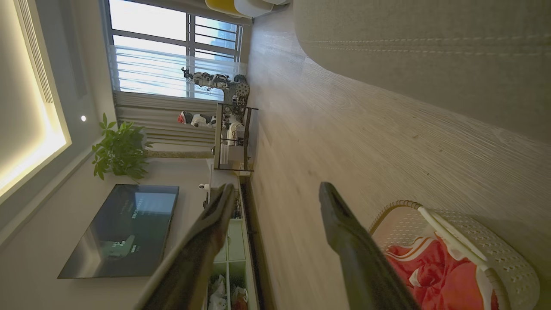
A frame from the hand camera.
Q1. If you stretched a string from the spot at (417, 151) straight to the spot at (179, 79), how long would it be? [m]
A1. approximately 3.8 m

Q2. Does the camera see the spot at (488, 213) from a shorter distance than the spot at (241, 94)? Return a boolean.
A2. true

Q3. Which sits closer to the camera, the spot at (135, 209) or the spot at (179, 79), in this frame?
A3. the spot at (135, 209)

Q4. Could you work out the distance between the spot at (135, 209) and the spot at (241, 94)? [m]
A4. approximately 2.0 m

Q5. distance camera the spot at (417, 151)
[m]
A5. approximately 0.5 m

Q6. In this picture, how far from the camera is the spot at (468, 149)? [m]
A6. approximately 0.4 m

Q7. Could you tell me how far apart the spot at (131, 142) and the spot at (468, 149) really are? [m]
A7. approximately 4.0 m

